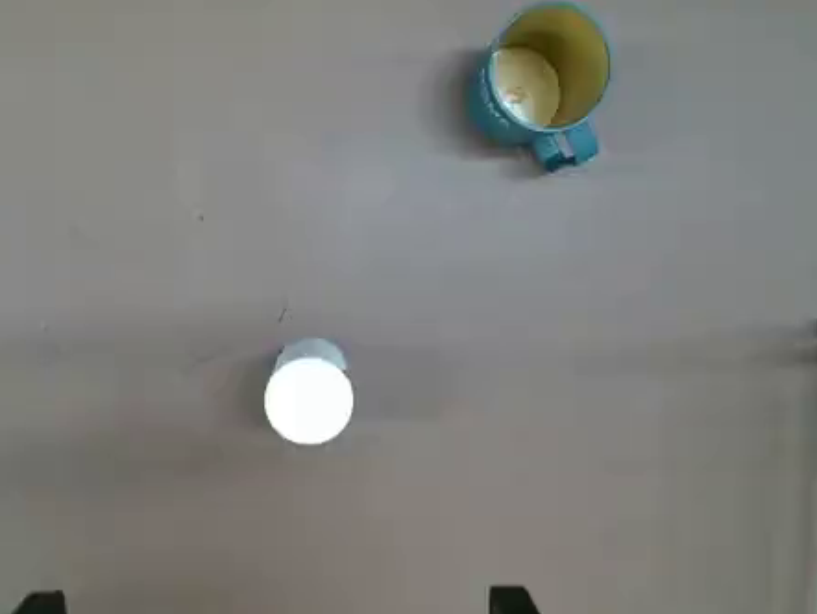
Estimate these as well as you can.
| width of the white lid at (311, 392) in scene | 5.6 centimeters |
